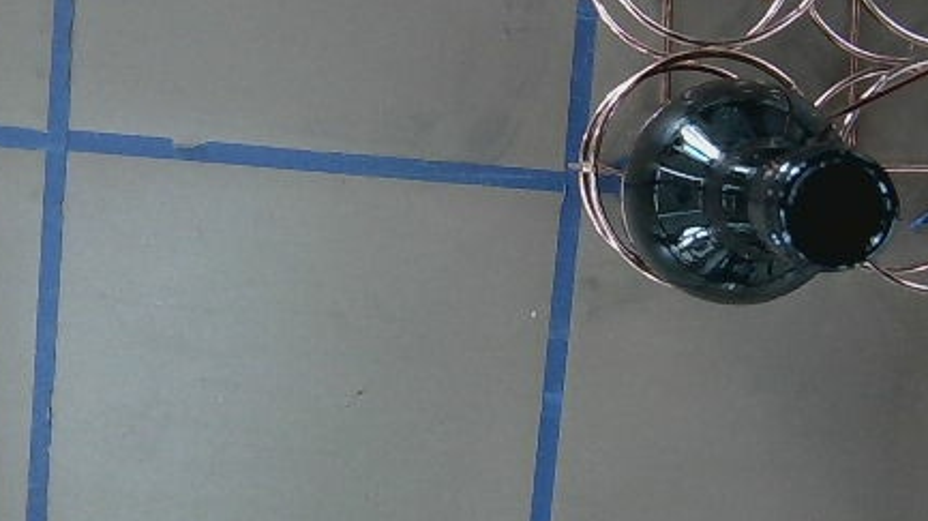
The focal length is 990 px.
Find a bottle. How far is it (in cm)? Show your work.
Pixel: (734, 138)
Endpoints: (675, 285), (822, 118)
Size in pixels = √((822 − 675)² + (285 − 118)²) = 222 px
True size ≈ 6.8 cm
Depth = focal length × true size / size in pixels = 990 × 6.8 / 222 = 30.3 cm
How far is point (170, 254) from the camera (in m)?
0.471
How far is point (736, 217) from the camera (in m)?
0.269
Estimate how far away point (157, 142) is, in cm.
46.7
